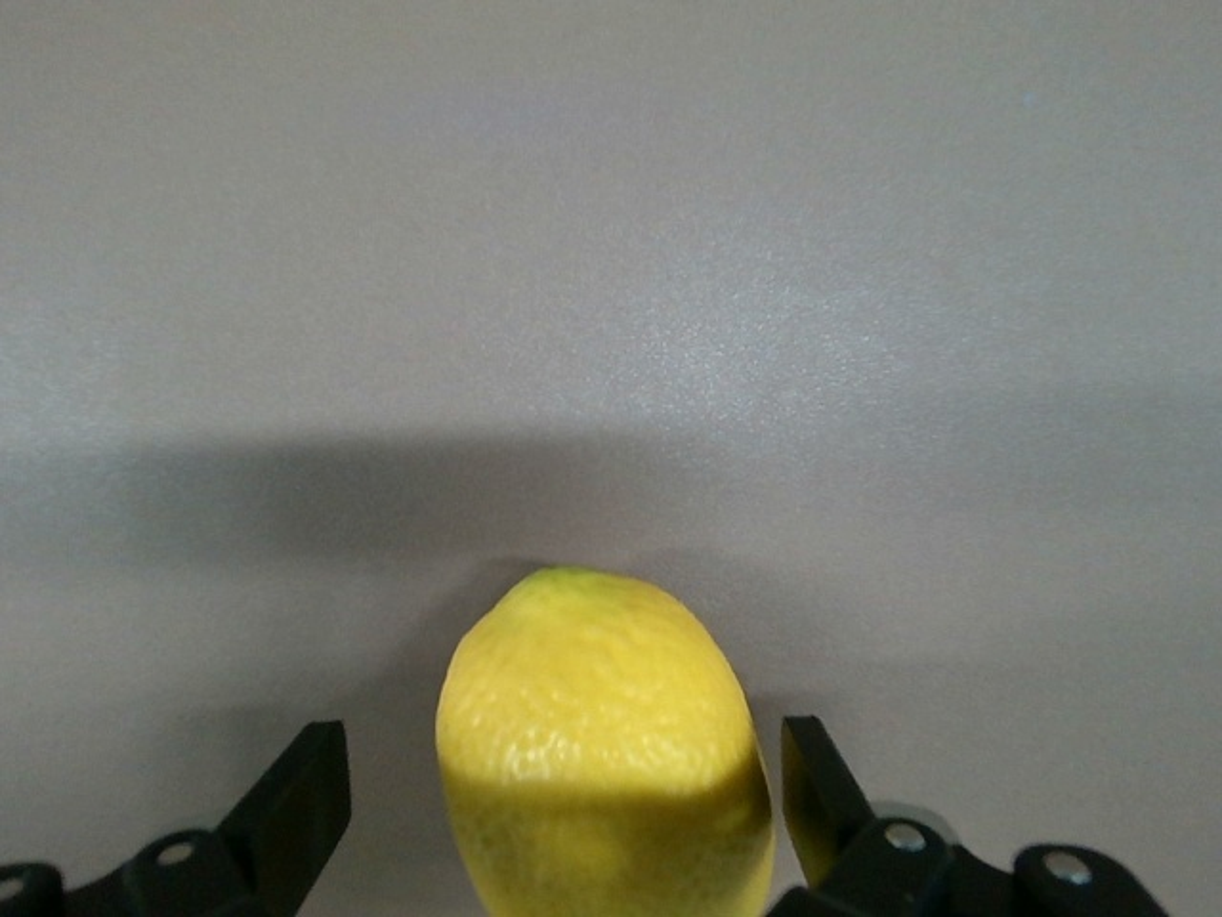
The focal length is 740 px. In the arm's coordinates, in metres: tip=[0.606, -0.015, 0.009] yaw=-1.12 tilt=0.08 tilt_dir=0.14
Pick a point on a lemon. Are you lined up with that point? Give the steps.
Lemon: pixel (600, 755)
Where the gripper would land: (567, 730)
Offset right in the image: about 0.007 m
Offset up in the image: about 0.011 m (measured parallel to the ground, though from here the point appears below the landing spot)
Image right, in the arm's axes = (cos(yaw), sin(yaw)) = (cos(-1.12), sin(-1.12)) = (0.436, -0.900)
Image up, in the arm's axes = (-sin(yaw), cos(yaw)) = (0.900, 0.436)
Move = offset right * image right + offset up * image up = 0.007 * (0.436, -0.900) + 0.011 * (0.900, 0.436) = (0.013, -0.002) m
Goal = tip + move = (0.606, -0.015) + (0.013, -0.002) = (0.619, -0.017) m
Length of the move = sqrt(0.013^2 + (-0.002)^2) = 0.013 m
Lined up (within 0.02 m)? 0.013 < 0.02, so yes
